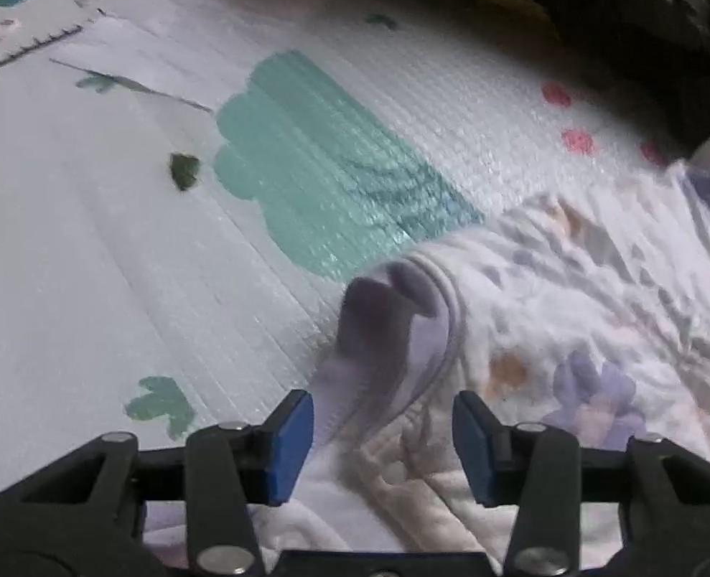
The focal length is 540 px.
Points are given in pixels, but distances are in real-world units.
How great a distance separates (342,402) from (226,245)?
85mm

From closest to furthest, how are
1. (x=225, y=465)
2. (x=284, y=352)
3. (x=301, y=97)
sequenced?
(x=225, y=465), (x=284, y=352), (x=301, y=97)

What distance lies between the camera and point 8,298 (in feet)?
0.626

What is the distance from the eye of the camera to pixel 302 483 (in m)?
0.175

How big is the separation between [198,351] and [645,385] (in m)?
0.171

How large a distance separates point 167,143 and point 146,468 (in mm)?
201

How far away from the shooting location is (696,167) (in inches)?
11.31

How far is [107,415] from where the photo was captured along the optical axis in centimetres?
17.5

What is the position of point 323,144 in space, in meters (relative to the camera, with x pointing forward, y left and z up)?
(0.264, 0.016, 0.072)

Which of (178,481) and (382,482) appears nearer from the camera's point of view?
(178,481)

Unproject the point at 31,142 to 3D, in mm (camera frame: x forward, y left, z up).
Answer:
(236, 169, 75)

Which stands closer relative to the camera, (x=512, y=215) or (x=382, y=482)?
(x=382, y=482)

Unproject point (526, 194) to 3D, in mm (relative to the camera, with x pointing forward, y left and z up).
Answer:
(271, -90, 49)

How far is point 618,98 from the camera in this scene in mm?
346

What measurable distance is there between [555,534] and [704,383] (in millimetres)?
177

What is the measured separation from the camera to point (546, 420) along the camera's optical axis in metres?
0.176

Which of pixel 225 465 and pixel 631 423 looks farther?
pixel 631 423

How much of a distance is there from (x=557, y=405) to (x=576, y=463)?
9.9cm

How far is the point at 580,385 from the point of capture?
6.99 inches

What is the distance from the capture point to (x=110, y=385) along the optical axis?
181 millimetres

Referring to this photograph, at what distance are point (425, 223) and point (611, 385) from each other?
113 millimetres

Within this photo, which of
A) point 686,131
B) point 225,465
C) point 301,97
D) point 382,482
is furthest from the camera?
point 686,131

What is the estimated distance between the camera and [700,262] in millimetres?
239
